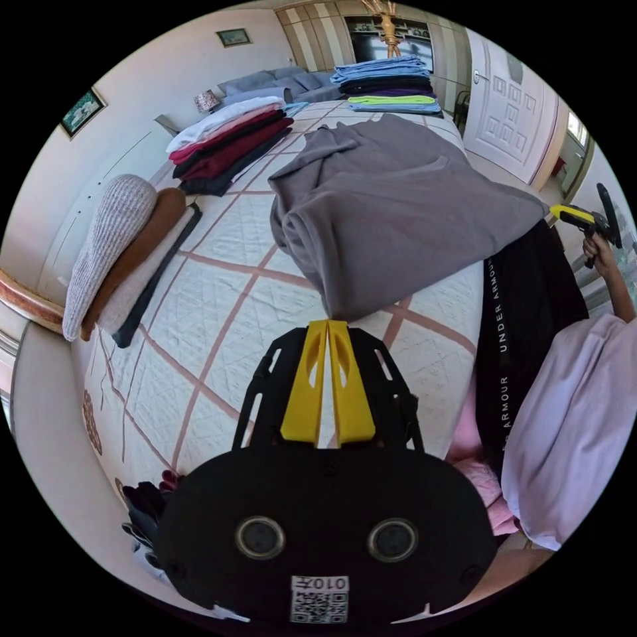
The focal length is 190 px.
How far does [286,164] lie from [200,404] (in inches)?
20.61

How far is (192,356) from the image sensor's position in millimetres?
243

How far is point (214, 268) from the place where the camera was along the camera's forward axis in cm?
28.0

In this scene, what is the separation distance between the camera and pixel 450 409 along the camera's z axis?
16.8 cm

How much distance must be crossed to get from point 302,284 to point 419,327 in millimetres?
148

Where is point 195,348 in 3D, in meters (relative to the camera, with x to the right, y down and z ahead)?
(-0.190, 0.036, 0.245)

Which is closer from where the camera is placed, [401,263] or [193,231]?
[401,263]

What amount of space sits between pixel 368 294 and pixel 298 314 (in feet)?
0.275

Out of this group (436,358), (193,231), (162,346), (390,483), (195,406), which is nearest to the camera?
(390,483)

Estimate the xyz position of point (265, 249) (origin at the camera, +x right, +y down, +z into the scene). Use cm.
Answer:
(-8.4, -11.6, 26.4)

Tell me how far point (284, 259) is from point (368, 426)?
23.7 centimetres

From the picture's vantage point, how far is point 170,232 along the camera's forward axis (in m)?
0.289

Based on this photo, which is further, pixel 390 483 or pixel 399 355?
pixel 399 355

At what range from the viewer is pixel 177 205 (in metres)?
0.270

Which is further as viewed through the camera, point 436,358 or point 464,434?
point 464,434

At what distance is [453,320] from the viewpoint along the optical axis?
0.186m

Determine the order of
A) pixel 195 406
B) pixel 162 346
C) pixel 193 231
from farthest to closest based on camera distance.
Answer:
pixel 193 231, pixel 162 346, pixel 195 406

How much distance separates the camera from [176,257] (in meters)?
0.321

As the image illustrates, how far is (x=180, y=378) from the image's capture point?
238 mm

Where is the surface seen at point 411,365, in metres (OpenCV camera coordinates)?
(0.097, 0.043, 0.182)

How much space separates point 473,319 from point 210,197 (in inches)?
24.23

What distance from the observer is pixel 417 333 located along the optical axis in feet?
0.620

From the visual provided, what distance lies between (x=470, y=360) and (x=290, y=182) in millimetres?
417
